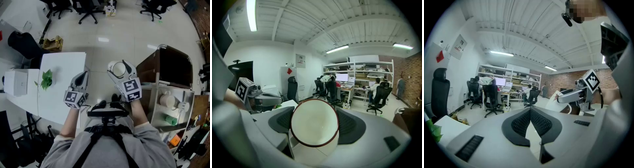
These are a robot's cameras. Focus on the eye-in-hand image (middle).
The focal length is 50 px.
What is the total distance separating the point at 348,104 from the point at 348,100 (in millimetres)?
121

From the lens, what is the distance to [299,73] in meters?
1.970

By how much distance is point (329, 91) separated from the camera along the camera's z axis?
5.050 ft

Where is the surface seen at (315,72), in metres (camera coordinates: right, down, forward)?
(-0.025, -0.607, 2.745)

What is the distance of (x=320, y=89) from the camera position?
2309mm

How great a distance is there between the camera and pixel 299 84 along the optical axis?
6.591 ft

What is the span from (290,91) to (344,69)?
4314mm

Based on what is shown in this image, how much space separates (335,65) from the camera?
264.9 cm

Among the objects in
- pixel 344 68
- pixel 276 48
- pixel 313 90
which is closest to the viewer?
pixel 276 48

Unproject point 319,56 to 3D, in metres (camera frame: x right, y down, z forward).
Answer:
(0.222, -1.706, 2.915)

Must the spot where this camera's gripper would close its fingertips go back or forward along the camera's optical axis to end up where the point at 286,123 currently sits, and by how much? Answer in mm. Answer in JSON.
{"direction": "back", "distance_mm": 50}

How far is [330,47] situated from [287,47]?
7.322 feet

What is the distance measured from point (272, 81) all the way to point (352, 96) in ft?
11.152

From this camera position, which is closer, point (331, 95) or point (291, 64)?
point (331, 95)

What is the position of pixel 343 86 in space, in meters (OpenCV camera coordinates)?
(1.037, 0.139, 1.727)

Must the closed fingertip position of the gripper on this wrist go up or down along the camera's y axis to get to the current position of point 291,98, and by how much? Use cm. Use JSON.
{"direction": "down", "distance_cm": 33.6}

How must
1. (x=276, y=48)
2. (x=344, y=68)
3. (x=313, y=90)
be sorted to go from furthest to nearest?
(x=344, y=68), (x=313, y=90), (x=276, y=48)

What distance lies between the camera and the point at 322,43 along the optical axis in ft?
6.842

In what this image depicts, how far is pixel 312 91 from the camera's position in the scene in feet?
8.654

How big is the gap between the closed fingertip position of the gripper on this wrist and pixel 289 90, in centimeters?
137.1

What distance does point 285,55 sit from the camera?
1.621m

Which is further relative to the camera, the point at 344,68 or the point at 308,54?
the point at 344,68

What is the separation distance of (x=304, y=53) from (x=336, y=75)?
6.013ft

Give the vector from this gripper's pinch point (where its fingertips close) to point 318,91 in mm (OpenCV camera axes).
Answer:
(130, 368, 2291)

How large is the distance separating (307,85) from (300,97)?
2.141ft

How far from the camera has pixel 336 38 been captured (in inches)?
64.73

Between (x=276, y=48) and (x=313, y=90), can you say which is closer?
(x=276, y=48)
